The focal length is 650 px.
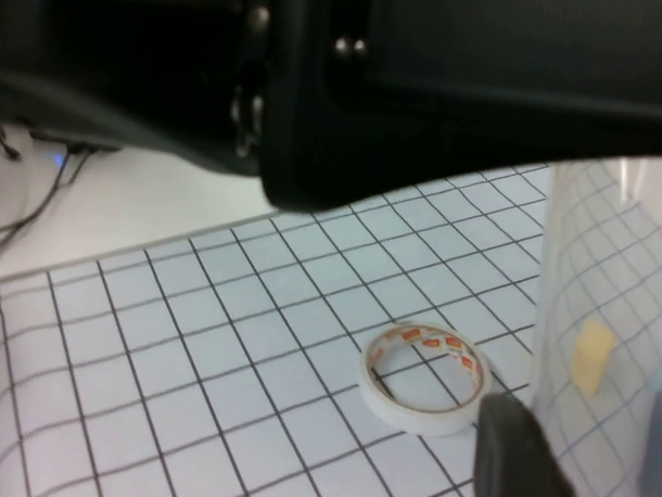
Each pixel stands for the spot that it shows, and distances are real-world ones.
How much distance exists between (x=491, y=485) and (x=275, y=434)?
0.36 metres

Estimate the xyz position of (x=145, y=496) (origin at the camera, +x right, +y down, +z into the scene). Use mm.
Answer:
(-112, 150, 395)

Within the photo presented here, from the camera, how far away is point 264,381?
466 mm

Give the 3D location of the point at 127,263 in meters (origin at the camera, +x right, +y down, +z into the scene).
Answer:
(-0.174, 0.013, 0.559)

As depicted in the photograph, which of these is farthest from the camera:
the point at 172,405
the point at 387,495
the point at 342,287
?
the point at 342,287

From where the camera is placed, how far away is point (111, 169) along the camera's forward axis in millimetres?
669

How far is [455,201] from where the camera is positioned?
2.137ft

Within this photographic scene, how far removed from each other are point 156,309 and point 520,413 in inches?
17.60

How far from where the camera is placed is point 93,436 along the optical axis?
1.397ft

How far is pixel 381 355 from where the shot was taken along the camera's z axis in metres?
0.49

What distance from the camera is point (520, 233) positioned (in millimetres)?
614

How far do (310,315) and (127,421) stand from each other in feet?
0.52

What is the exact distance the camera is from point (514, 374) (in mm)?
481

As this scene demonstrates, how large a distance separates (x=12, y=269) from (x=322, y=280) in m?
0.26

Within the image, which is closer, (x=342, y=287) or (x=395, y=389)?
(x=395, y=389)

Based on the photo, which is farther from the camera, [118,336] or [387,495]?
[118,336]

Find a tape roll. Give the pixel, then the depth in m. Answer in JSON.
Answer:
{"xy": [423, 374], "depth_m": 0.476}

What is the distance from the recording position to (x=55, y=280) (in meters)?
0.54
